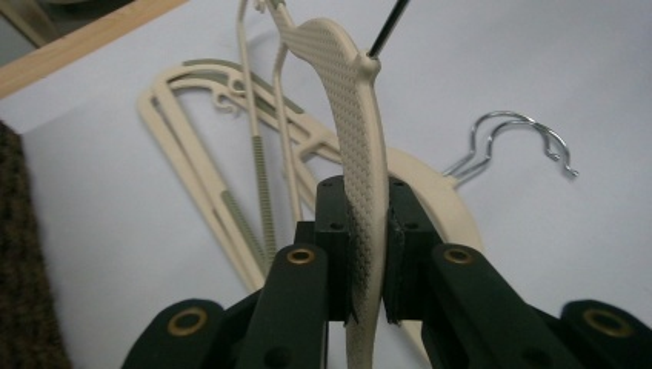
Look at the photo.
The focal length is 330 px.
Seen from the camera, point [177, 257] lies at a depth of 0.204 m.
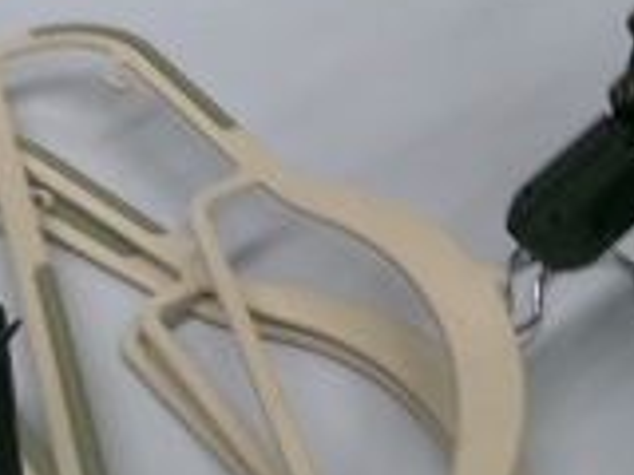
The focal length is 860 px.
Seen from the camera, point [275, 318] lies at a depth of 0.272 m.
